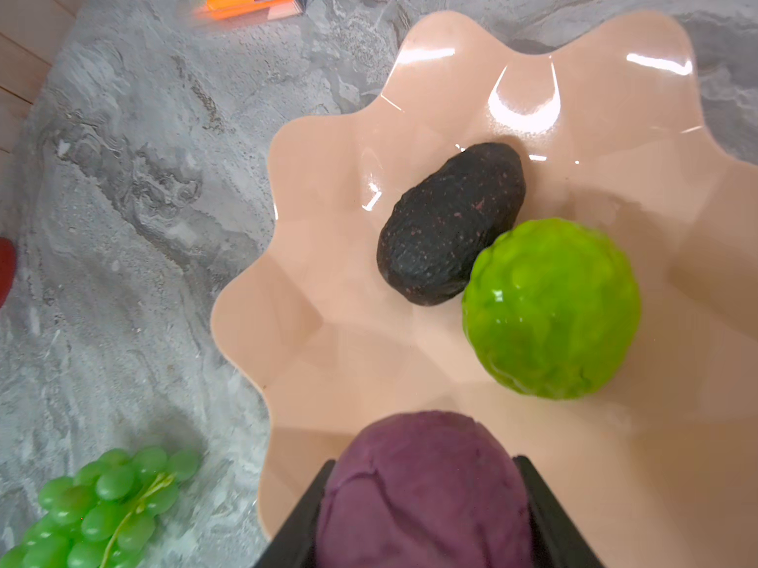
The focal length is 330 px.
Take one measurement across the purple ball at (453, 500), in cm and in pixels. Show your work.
Real span ≈ 4.2 cm
Edges: (323, 500), (527, 500)
Span in pixels = 527 - 323 = 204 px
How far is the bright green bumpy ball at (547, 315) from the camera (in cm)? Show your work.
Real span ≈ 6.6 cm
Edges: (519, 391), (582, 226)
Span in pixels = sqrt((582 - 519)^2 + (391 - 226)^2) = 177 px
Depth = focal length * real span / span in pixels = 330 * 6.6 / 177 = 12.3 cm
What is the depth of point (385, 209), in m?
0.204
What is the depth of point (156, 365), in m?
0.268
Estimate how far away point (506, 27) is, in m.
0.226
